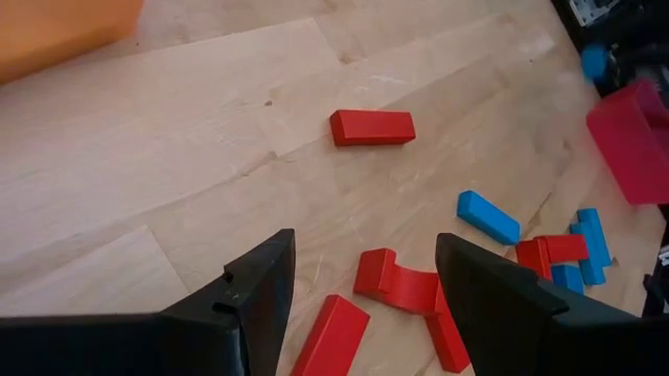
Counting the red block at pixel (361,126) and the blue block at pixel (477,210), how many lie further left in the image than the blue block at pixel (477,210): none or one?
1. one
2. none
1
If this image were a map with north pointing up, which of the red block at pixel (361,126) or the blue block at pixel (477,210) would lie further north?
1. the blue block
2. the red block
2
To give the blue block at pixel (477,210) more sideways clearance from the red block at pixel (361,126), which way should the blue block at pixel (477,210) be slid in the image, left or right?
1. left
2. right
2
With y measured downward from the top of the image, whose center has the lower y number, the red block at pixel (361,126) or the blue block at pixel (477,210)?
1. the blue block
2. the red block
2
